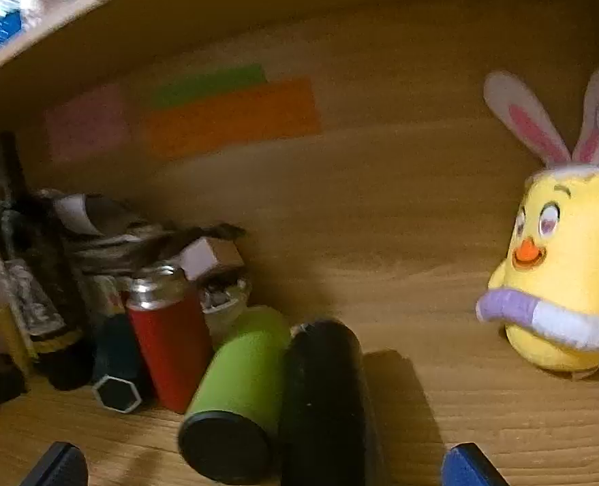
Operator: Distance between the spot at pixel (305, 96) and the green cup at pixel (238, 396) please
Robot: 321 mm
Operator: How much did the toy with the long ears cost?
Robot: I can't tell its price from a photo.
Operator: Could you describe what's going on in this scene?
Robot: A wooden shelf holds a cluster of cylindrical containers and a dark bottle on the left, with assorted clutter behind them. A yellow plush toy with bunny ears sits on the right, and coloured paper notes are stuck to the wooden back panel. The tips of a gripper show along the bottom edge.
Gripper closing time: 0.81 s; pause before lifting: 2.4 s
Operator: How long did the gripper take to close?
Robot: 0.81 s
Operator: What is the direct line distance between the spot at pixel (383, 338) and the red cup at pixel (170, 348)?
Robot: 223 mm
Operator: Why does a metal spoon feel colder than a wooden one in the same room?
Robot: Metal conducts heat away from your hand faster than wood does.
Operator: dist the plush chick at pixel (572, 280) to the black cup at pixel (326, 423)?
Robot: 213 mm
